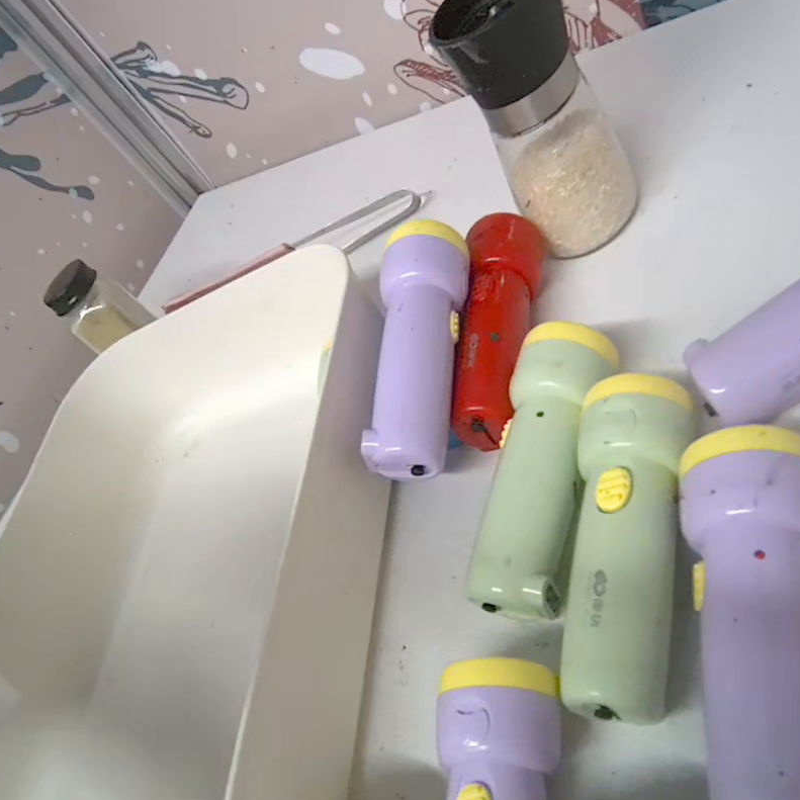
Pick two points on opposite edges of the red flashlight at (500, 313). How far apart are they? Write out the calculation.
Physical size ≈ 12.4 cm
Edges: (488, 450), (509, 214)
Size in the image = √((509 − 488)² + (450 − 214)²) = 237 px
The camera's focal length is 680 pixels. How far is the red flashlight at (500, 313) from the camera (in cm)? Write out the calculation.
Distance from the camera = focal length × physical size / size in the image = 680 × 12.4 / 237 = 35.6 cm
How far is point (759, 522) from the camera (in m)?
0.219
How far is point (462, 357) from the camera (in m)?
0.339
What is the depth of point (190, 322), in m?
0.463
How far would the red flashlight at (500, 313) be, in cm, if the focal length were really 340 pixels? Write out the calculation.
Distance from the camera = focal length × physical size / size in the image = 340 × 12.4 / 237 = 17.8 cm
